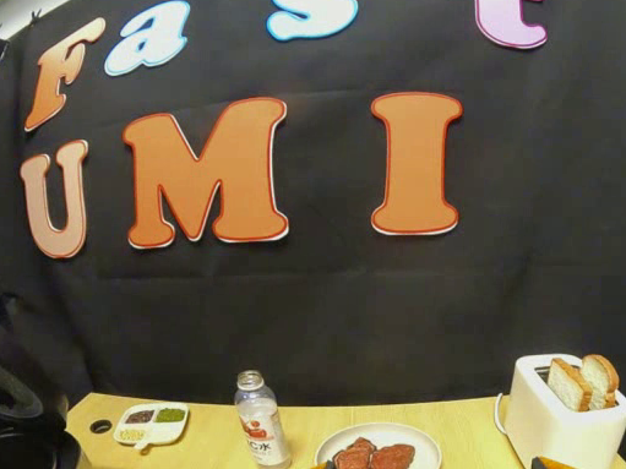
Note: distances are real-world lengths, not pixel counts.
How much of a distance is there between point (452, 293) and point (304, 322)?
30.6cm

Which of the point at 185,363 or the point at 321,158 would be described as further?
the point at 185,363

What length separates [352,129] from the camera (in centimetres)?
71.4

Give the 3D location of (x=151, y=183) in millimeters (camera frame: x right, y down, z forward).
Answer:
(-353, -134, 783)

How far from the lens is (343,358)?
0.76 m

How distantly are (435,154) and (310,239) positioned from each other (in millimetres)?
296

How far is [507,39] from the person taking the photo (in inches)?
25.20

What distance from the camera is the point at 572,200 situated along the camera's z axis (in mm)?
649

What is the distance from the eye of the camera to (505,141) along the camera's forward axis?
2.183ft

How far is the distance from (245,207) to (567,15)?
2.755 ft

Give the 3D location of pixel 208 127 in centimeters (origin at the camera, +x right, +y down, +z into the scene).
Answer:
(-22.3, -24.7, 75.4)

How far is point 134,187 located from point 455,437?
85.1cm

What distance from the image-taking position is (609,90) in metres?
0.61

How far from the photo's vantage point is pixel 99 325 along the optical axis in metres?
0.86

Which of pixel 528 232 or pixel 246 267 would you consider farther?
pixel 246 267

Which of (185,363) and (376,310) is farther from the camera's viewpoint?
(185,363)

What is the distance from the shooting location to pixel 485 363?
0.71 m

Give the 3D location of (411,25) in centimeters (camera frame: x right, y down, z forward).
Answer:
(15.5, -49.3, 67.3)

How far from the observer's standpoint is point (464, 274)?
2.312ft

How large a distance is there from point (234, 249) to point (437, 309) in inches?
16.89

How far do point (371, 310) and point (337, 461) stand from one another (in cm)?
33.8
